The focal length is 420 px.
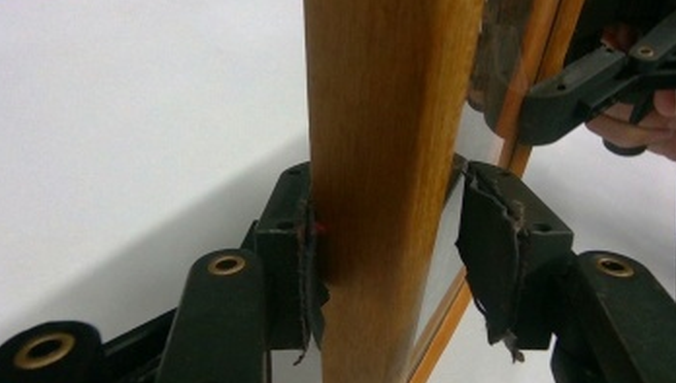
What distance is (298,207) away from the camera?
0.082 meters

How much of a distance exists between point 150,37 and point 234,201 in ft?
0.555

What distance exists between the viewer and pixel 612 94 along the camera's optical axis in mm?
143

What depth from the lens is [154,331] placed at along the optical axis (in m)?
0.069

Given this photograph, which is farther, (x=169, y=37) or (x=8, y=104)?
(x=169, y=37)

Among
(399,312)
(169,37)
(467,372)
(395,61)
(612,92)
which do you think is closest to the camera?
(395,61)

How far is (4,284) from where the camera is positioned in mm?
180

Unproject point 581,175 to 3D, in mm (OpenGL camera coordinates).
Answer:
(207, 13, -348)

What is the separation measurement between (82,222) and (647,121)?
11.12 inches

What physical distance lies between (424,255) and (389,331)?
20 millimetres

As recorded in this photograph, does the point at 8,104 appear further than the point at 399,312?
Yes

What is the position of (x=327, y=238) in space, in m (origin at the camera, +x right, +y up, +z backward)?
(-0.002, -0.010, -0.087)

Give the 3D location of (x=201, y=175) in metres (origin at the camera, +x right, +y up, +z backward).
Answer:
(-0.078, 0.009, -0.244)

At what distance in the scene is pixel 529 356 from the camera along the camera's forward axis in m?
0.217

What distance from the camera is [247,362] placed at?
5.3 cm

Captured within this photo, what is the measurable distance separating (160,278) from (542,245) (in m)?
0.178

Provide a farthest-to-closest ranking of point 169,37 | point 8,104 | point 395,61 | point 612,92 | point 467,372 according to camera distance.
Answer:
point 169,37, point 8,104, point 467,372, point 612,92, point 395,61

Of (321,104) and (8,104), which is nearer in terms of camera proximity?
(321,104)

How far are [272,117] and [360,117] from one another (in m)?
0.237

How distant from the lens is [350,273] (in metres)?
0.087

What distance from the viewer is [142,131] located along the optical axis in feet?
0.842

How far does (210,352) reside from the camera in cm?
5.4
